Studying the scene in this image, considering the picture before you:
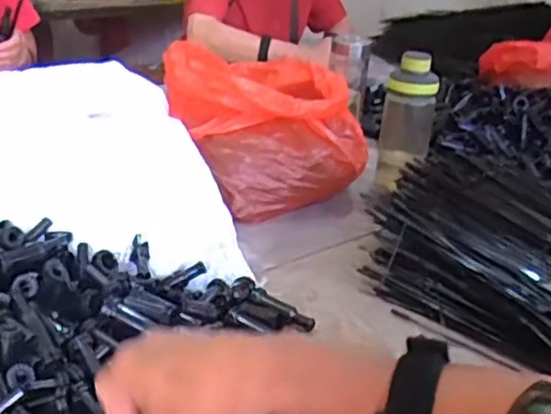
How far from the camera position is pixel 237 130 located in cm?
87.4

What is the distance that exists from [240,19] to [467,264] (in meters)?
1.257

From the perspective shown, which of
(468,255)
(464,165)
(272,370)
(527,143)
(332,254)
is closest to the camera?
(272,370)

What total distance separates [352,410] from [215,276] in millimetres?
402

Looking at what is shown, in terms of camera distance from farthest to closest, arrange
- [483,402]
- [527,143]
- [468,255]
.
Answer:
1. [527,143]
2. [468,255]
3. [483,402]

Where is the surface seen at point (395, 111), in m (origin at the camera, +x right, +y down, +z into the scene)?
(0.173, -0.139, 0.996)

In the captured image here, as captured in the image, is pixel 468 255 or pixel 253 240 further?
pixel 253 240

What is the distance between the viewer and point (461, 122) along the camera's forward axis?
4.025ft

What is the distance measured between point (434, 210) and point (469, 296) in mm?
138

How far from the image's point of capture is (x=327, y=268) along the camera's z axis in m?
0.781

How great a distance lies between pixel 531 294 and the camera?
2.130 feet

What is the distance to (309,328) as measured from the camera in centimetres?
64.8

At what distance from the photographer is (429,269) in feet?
2.323

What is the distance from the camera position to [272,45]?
1.602 meters

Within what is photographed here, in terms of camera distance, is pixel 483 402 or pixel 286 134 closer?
pixel 483 402

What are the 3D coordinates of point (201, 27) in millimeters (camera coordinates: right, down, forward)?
(-168, -407, 1549)

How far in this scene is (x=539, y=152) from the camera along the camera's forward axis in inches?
45.86

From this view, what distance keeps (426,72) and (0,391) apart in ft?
2.338

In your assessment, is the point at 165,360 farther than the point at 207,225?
No

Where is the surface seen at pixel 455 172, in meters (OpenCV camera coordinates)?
(0.227, -0.044, 0.873)

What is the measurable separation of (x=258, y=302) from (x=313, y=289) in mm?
97

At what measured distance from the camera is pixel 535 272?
2.259 ft

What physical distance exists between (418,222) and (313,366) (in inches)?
17.39
